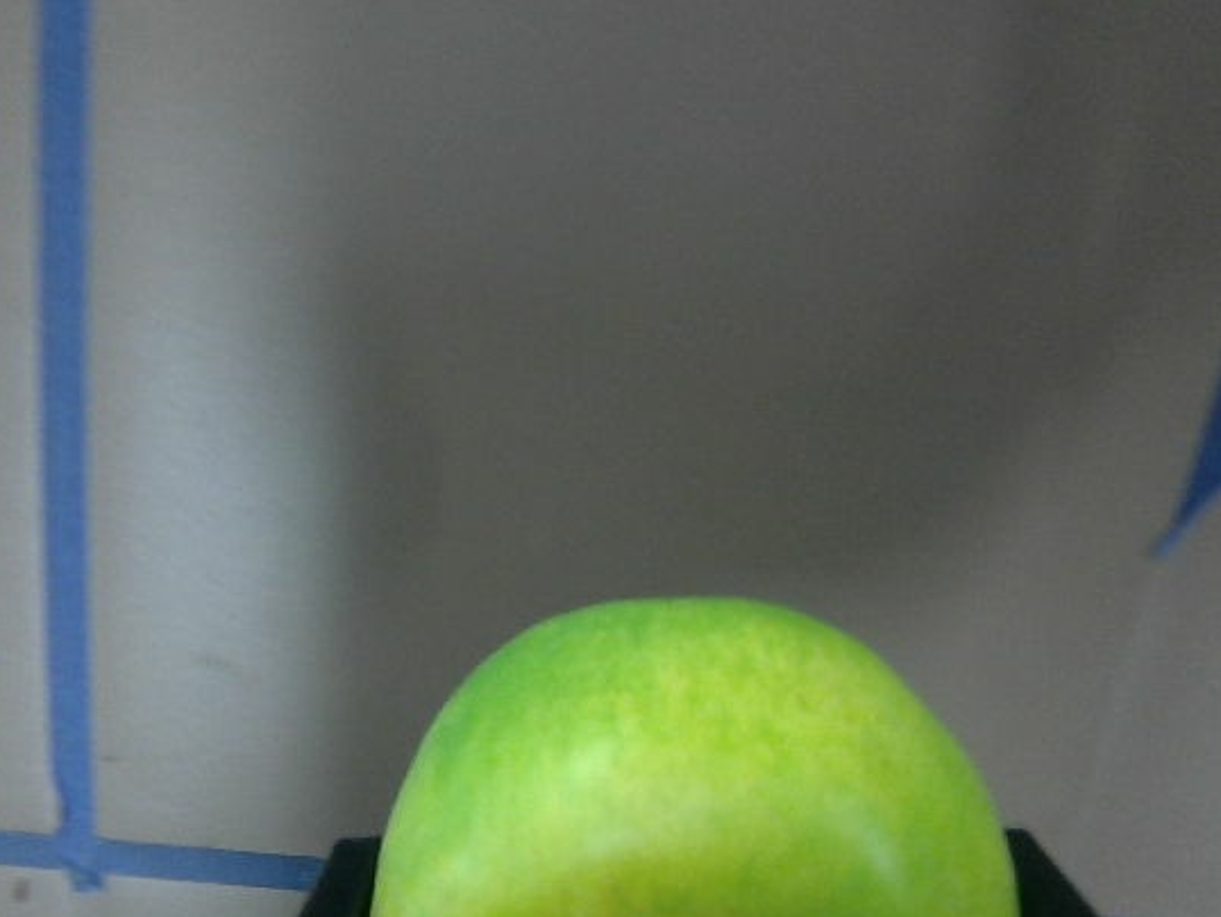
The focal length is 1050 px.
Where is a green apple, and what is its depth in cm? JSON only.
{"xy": [681, 813], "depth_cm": 12.2}
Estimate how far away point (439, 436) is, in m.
0.227
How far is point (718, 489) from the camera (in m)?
0.229
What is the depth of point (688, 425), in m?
0.225
